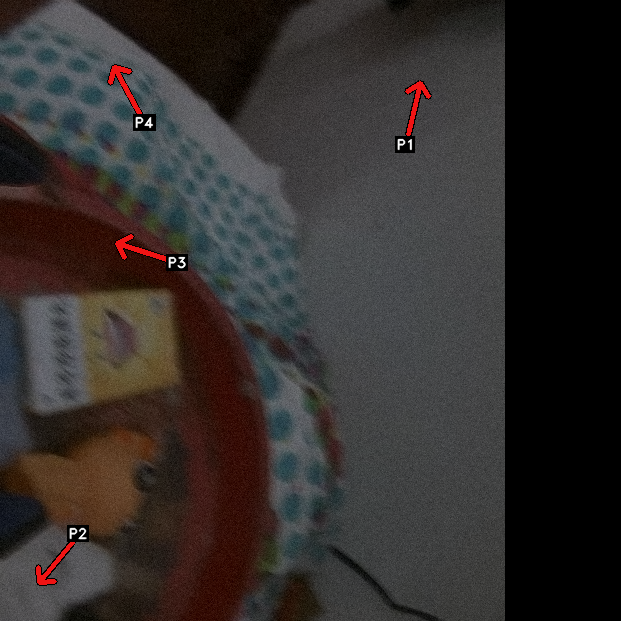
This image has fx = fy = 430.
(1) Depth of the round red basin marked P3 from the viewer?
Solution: 8.3 inches.
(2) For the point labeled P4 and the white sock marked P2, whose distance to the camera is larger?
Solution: The point labeled P4.
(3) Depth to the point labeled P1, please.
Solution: 31.6 inches.
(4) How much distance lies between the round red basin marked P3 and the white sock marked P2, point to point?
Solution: 6.3 inches.
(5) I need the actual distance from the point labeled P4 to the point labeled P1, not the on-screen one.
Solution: 27.5 inches.
